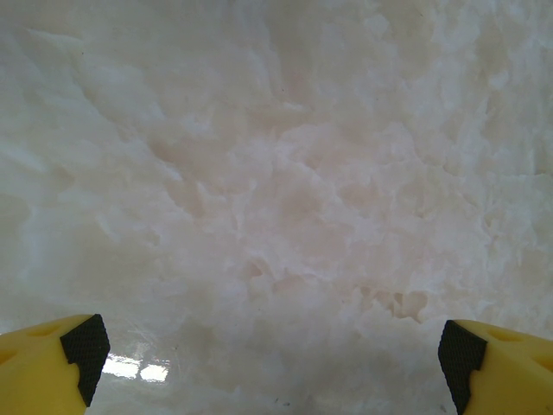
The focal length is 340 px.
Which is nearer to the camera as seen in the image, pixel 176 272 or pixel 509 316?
pixel 176 272

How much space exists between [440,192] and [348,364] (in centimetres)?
15.8

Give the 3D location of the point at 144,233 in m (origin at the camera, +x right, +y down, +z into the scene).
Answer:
(-0.071, 0.013, 0.193)

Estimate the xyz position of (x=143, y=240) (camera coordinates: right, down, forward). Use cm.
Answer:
(-7.3, 1.7, 19.3)

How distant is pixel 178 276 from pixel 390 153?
17.3cm

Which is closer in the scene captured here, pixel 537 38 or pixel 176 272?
pixel 176 272

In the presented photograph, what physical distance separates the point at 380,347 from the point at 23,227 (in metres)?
0.264

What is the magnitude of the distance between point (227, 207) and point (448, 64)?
0.671ft

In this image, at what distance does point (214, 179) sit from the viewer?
20.3 cm

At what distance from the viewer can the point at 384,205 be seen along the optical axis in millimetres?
258

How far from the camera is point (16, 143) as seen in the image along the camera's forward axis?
0.533 feet

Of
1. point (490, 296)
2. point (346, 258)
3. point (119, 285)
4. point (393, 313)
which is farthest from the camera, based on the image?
point (490, 296)

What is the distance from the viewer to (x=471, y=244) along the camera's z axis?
0.999ft

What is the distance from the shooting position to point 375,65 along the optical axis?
23.5 centimetres

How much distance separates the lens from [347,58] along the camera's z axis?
226 millimetres

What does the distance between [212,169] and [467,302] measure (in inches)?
10.65

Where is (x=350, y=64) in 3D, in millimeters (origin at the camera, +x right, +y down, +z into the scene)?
(53, -98, 227)

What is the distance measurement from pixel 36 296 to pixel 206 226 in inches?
3.77

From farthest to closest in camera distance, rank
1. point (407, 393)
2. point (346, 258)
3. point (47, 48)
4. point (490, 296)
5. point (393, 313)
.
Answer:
1. point (490, 296)
2. point (407, 393)
3. point (393, 313)
4. point (346, 258)
5. point (47, 48)

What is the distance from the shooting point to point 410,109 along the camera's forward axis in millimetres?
253

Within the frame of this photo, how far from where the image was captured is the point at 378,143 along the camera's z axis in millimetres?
246

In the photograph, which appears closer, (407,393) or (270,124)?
(270,124)

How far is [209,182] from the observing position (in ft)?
0.665
